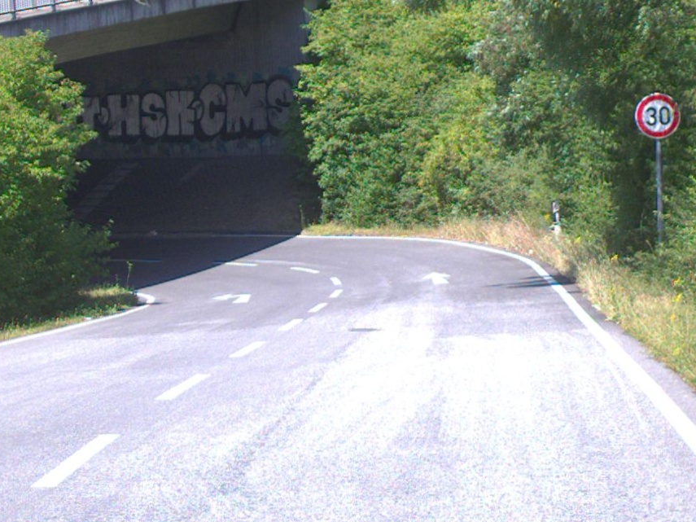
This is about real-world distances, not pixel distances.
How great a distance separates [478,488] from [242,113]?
6644cm

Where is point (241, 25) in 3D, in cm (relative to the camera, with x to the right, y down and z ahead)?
(-297, -649, 7749)

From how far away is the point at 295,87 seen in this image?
78595mm

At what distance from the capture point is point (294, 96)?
258 feet

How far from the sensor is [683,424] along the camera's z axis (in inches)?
649

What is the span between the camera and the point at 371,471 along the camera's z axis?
1453 cm

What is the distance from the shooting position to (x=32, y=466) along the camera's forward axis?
50.3ft

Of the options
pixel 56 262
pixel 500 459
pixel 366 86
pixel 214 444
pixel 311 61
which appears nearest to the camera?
pixel 500 459

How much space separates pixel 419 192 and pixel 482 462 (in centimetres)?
5346

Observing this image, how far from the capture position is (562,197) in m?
58.4

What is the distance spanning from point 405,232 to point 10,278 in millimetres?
30007

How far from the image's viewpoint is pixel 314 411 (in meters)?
18.4

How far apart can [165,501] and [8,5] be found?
120 ft

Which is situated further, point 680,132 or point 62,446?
point 680,132

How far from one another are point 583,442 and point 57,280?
104ft

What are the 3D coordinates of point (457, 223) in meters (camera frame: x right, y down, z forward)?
(2.58, -0.87, 65.86)

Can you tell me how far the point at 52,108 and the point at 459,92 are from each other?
24.4 m

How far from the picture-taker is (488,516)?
41.0 feet

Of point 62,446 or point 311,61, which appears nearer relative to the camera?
point 62,446

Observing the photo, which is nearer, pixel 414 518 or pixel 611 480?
pixel 414 518

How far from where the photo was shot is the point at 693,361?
21509mm

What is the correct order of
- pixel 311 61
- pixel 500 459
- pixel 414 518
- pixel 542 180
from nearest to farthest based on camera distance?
pixel 414 518 < pixel 500 459 < pixel 542 180 < pixel 311 61

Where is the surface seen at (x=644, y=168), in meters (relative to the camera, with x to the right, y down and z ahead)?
(4.37, -1.36, 41.09)
